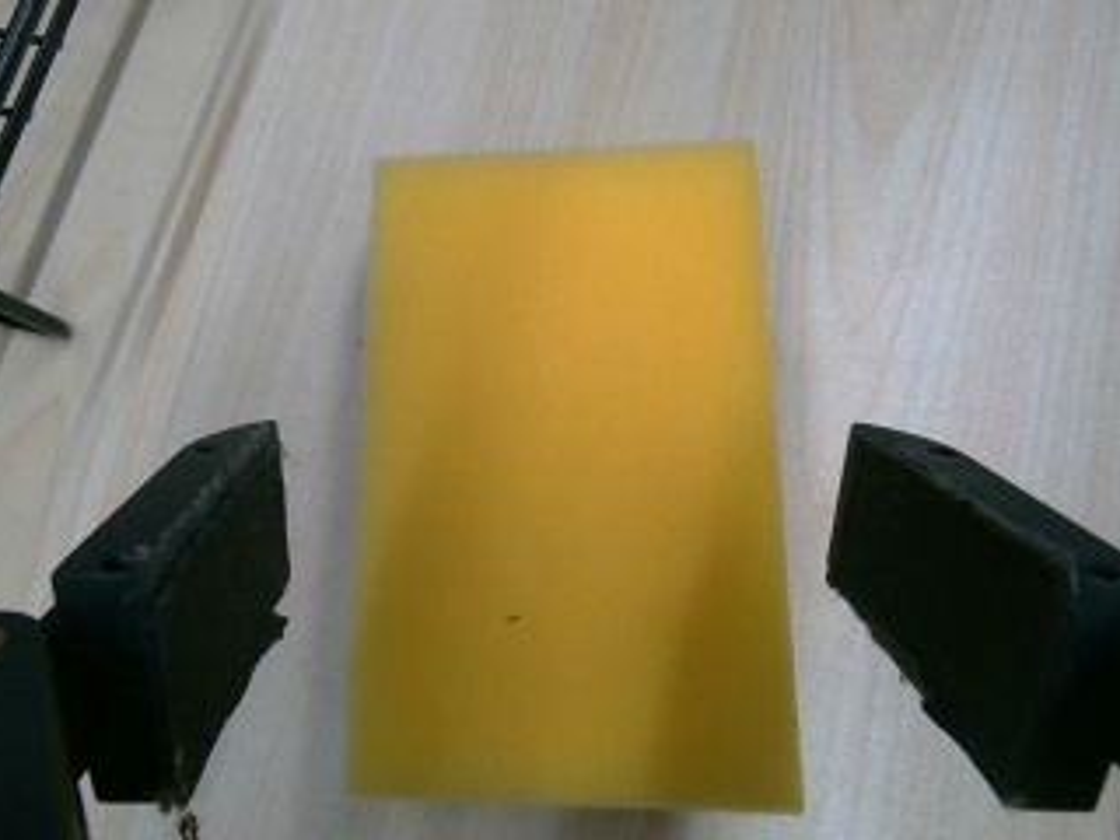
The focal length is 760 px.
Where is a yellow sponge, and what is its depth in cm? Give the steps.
Pixel: (568, 474)
Endpoints: (362, 477), (778, 477)
Size in the image = 778 - 362 = 416 px
True size ~ 6.8 cm
Depth = focal length * true size / size in the image = 760 * 6.8 / 416 = 12.4 cm
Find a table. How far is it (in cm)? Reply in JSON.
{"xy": [978, 211], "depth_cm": 16.3}
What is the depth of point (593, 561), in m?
0.120
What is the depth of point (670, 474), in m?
0.122
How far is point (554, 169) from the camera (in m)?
0.136
